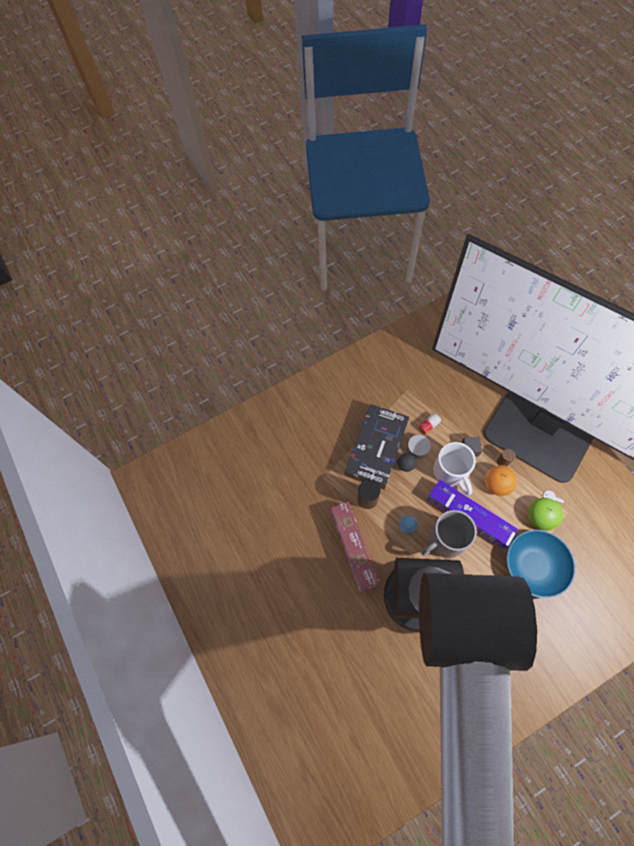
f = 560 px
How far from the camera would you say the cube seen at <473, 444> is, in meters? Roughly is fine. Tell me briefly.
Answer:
Close to 1.3 metres.
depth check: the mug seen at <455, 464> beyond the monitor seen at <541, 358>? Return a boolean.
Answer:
true
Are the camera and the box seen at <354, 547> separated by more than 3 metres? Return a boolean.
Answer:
false
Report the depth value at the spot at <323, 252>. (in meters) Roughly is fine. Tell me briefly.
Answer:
2.3 metres from the camera.
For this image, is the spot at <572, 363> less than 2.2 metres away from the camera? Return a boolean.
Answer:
true
